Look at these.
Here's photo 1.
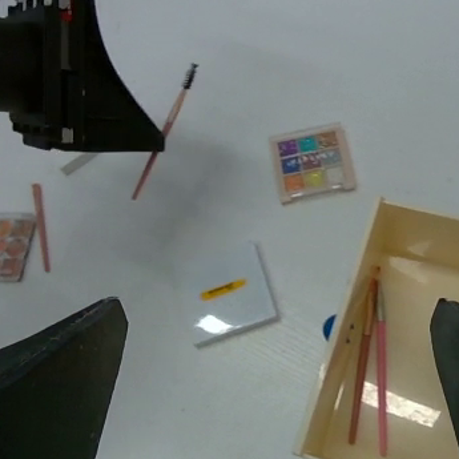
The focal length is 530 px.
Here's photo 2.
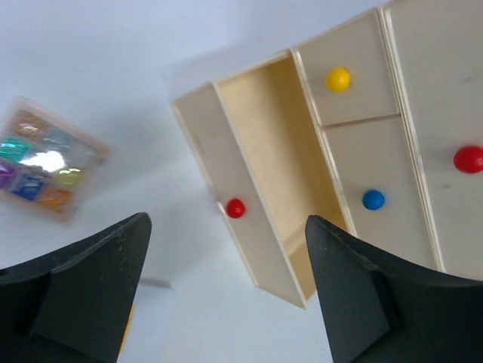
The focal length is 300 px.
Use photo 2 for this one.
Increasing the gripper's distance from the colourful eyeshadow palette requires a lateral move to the right.
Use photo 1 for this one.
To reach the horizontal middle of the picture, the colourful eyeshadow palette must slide left.
